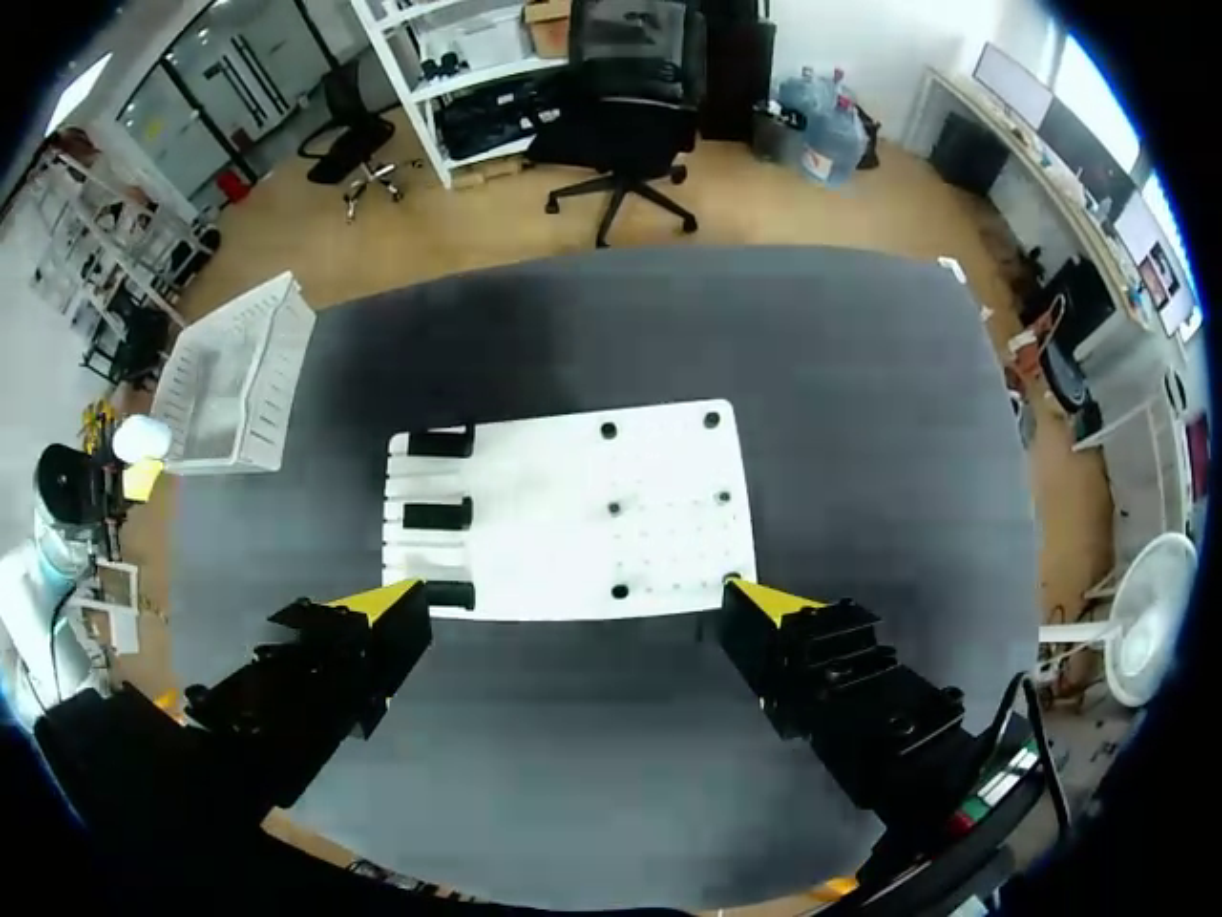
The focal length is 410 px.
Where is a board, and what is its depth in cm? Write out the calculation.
Position in the image: (575, 505)
Edges: (553, 416), (574, 620)
Size in pixels = sqrt((574 - 553)^2 + (620 - 416)^2) = 205 px
Physical size ≈ 15.8 cm
Distance from the camera = focal length * physical size / size in pixels = 410 * 15.8 / 205 = 31.6 cm
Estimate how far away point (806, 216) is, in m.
1.297
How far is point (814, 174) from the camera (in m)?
1.319
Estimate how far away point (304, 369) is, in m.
0.402
